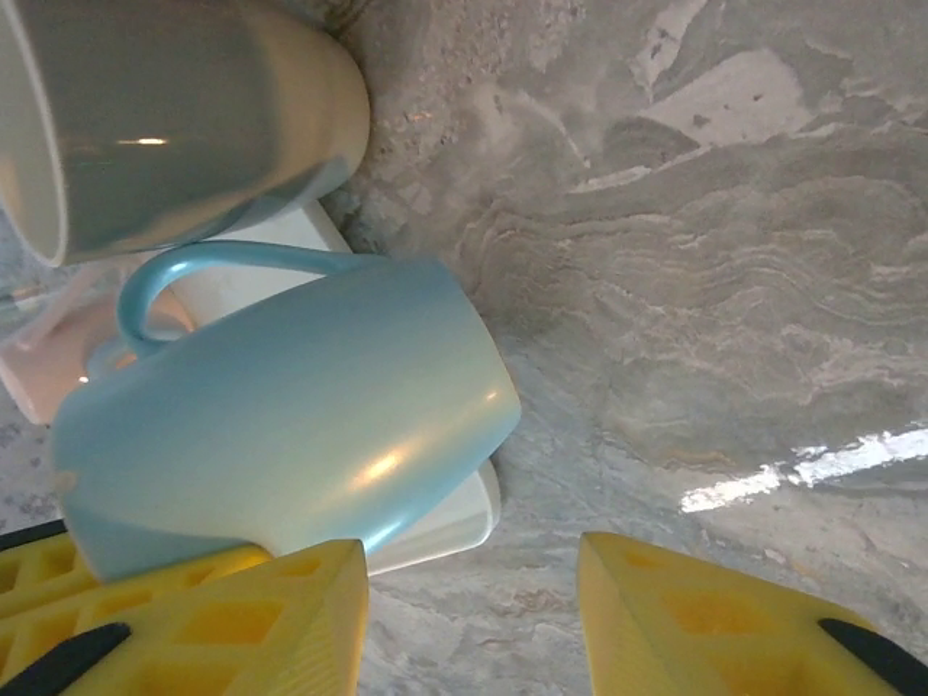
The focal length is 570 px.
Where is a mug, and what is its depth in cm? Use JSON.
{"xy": [321, 413], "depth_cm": 13.4}
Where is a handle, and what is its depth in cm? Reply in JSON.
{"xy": [168, 267], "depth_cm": 17.3}
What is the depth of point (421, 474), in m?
0.145
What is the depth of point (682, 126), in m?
0.139
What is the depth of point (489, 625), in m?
0.297
